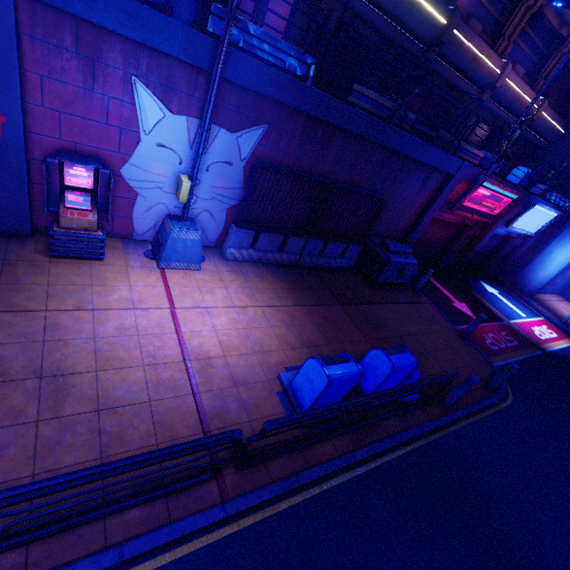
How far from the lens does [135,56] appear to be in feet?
18.8

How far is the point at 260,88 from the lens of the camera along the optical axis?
6.69 metres

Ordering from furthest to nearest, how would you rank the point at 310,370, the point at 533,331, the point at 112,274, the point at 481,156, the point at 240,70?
the point at 533,331 → the point at 481,156 → the point at 112,274 → the point at 240,70 → the point at 310,370

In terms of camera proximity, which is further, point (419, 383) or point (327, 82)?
point (327, 82)

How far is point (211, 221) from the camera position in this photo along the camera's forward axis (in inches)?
339

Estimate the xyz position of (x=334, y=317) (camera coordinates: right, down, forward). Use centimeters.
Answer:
(140, 92, 880)

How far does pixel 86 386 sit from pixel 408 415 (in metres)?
6.34

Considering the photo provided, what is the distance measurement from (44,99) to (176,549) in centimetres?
740

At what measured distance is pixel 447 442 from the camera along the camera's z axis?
6979 millimetres

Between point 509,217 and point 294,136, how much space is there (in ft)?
43.9

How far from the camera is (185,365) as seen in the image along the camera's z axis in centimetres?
566

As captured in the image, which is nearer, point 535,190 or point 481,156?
point 481,156

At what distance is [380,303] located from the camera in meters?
10.5

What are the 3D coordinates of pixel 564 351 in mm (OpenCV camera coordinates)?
(13001, 3087, 14426)

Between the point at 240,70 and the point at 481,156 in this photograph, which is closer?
the point at 240,70

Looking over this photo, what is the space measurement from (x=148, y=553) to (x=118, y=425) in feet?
5.30

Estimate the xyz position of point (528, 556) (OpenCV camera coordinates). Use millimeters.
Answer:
(4440, 4958, 5545)

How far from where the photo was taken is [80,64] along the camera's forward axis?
5478 mm

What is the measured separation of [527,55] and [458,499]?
22.5 meters

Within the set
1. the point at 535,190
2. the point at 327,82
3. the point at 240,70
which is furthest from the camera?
the point at 535,190

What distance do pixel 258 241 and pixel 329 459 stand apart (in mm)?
5881

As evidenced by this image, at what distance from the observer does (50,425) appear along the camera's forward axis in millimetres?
4106

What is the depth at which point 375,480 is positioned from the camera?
5552 mm
